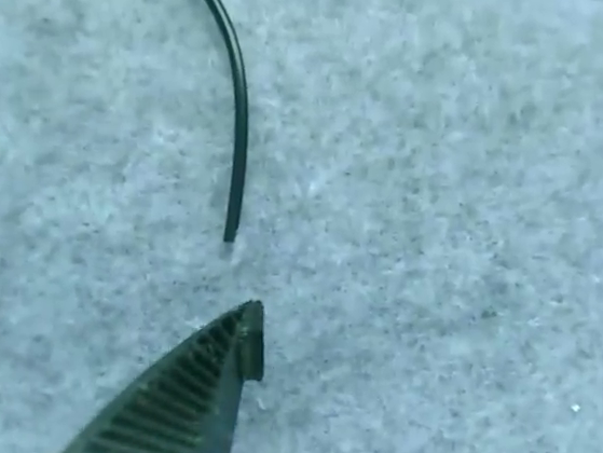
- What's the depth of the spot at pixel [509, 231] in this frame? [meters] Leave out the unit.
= 0.134
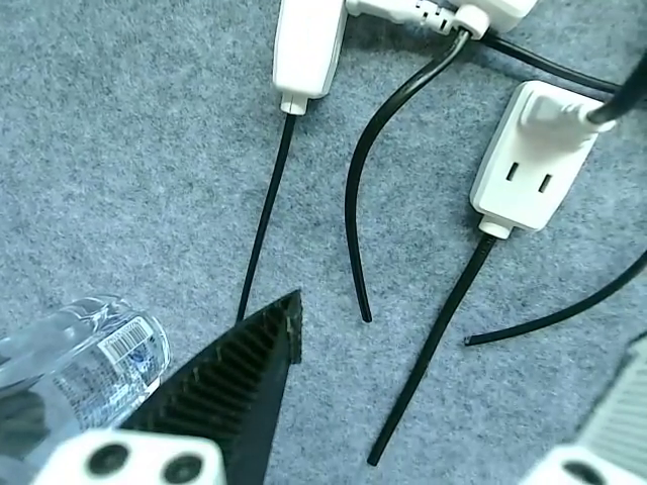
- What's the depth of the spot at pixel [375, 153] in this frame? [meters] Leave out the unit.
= 0.185
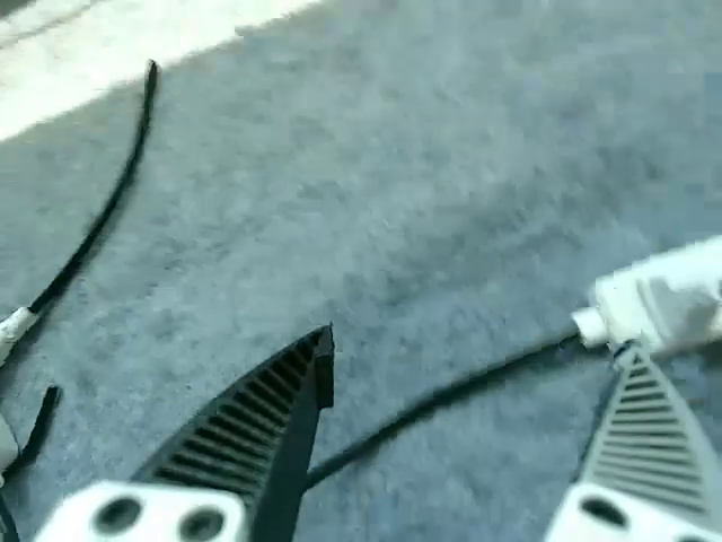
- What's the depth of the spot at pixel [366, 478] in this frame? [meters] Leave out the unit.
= 0.180
